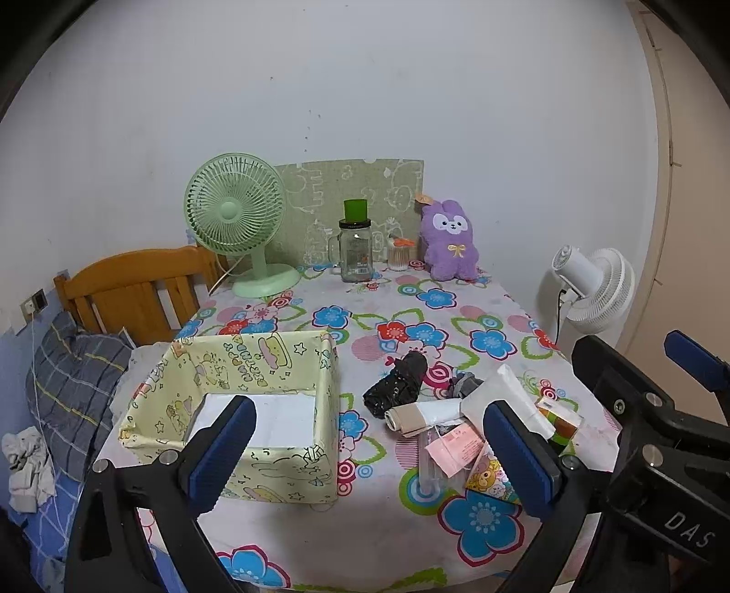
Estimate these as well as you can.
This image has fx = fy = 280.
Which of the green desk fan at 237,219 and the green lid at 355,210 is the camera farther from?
The green lid.
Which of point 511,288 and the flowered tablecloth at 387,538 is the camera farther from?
Point 511,288.
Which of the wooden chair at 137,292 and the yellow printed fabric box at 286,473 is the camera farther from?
The wooden chair.
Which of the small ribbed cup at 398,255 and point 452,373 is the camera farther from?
The small ribbed cup at 398,255.
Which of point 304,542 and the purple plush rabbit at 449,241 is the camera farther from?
The purple plush rabbit at 449,241.
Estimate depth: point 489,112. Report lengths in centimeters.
56.1cm.
